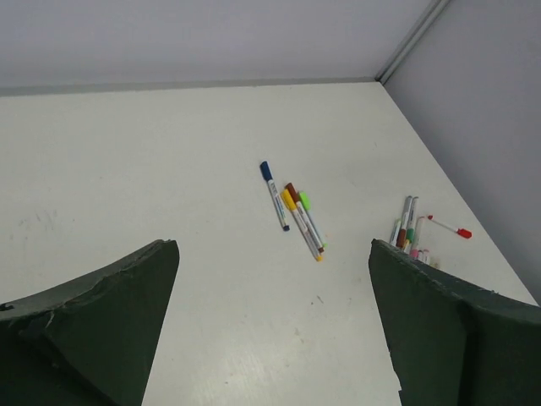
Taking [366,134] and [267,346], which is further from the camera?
[366,134]

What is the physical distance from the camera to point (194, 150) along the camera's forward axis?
0.590 m

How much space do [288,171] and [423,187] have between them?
0.337m

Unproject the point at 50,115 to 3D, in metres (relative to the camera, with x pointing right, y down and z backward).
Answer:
(-0.355, -0.146, -0.527)

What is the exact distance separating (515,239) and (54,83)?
0.986 metres

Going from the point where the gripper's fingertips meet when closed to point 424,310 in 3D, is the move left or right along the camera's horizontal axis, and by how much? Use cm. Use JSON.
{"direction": "right", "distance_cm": 4.3}

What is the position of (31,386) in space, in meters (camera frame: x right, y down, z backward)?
(-0.048, 0.036, -0.065)

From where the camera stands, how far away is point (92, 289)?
8.7 cm

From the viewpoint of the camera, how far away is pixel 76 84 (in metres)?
0.578

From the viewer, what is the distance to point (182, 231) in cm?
50.6

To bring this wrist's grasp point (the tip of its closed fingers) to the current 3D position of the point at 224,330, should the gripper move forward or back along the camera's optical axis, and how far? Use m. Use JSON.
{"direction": "forward", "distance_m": 0.307}

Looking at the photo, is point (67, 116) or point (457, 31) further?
point (457, 31)

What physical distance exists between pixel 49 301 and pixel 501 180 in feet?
2.911

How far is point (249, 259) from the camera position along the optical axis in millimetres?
522

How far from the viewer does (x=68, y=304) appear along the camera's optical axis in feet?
0.250

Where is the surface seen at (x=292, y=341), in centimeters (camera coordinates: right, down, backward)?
(3.2, 19.6, -48.1)

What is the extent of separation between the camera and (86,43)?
1.735 feet

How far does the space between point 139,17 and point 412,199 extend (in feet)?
2.031

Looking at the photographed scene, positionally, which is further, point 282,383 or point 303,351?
point 303,351

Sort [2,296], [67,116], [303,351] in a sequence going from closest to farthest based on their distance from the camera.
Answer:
[2,296] → [303,351] → [67,116]

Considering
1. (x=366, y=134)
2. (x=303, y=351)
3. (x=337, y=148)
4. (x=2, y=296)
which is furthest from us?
(x=366, y=134)

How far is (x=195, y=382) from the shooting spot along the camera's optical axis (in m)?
0.414

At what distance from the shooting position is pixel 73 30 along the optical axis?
1.652 ft

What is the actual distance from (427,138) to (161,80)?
0.664 metres

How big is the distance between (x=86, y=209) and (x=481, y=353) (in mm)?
510

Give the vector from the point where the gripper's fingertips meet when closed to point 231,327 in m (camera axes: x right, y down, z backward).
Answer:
(-0.055, 0.151, -0.312)

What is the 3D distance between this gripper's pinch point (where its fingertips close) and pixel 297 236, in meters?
0.428
